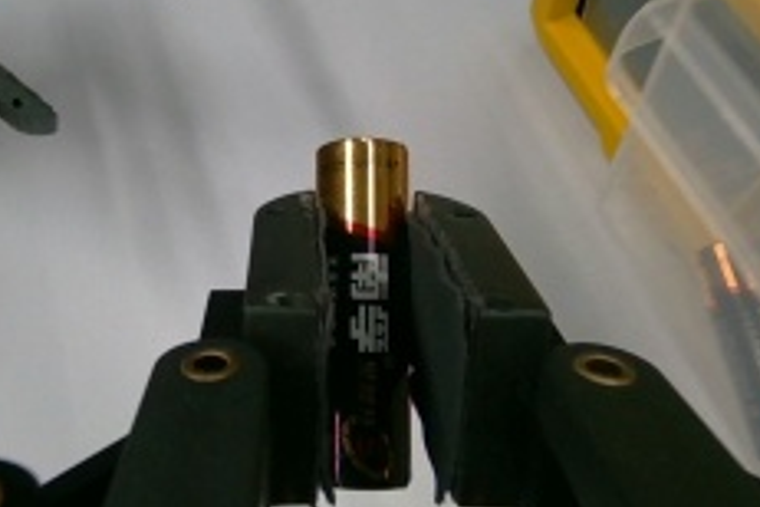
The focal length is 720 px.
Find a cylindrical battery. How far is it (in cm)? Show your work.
Position in the image: (363, 162)
Endpoints: (363, 139), (363, 488)
Size in the image = 488 - 139 = 349 px
Physical size ≈ 4.5 cm
Depth = focal length · physical size / size in the image = 720 · 4.5 / 349 = 9.3 cm
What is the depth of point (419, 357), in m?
0.087
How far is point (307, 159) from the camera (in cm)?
34.7
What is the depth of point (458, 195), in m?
0.329
